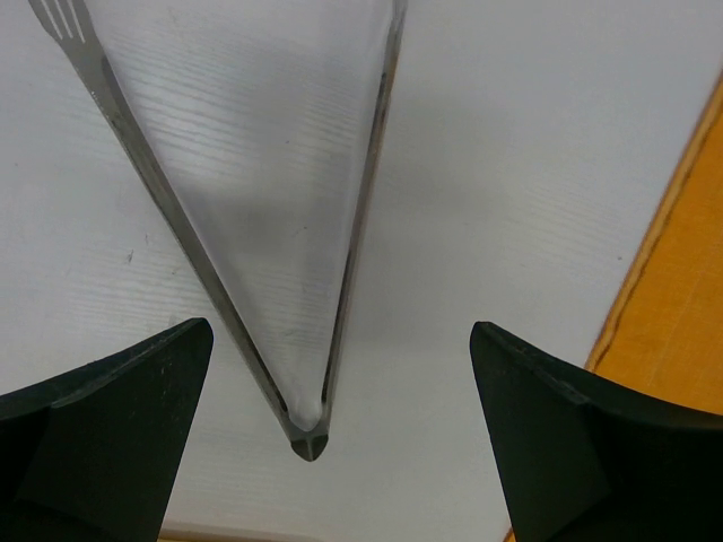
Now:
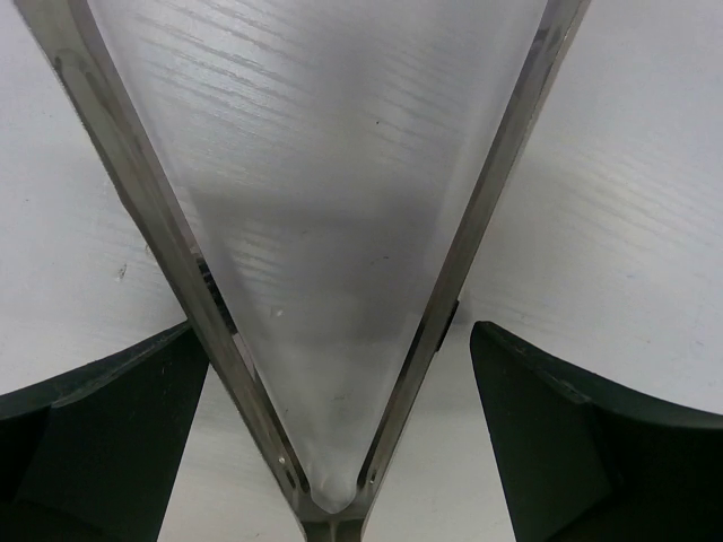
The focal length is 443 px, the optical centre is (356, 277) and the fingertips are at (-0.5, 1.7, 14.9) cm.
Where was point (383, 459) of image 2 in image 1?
[335, 380]
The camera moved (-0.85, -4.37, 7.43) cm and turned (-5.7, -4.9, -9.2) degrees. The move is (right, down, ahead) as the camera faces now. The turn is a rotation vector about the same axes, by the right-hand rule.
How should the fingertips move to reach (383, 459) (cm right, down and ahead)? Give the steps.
In image 1: (335, 380)
Lens distortion: small
Corrected for the turn = (335, 380) rotated by (5.7, 4.9, 9.2) degrees = (360, 333)
Shift in y = 333 − 459 = -126 px
Pixels from centre = 333 − 277 = 56 px
Depth = (focal length × move down − pixels from centre × move ahead) ÷ shift = (443 × (-4.37) − 56 × 7.43) ÷ (-126) = (-1935.91 − 416.08) ÷ (-126) = -2351.99 ÷ (-126) = 18.7 cm
Right of the camera = (x − centre x) × depth ÷ focal length = (383 − 356) × 18.7 ÷ 443 = 1.1 cm
Down from the camera = (y − centre y) × depth ÷ focal length = (459 − 277) × 18.7 ÷ 443 = 7.7 cm
From the fingertips = (right, down, depth) − fingertips = (1.1, 7.7, 18.7) − (-0.5, 1.7, 14.9) = (1.6, 6.0, 3.8) cm
Between the fingers? no
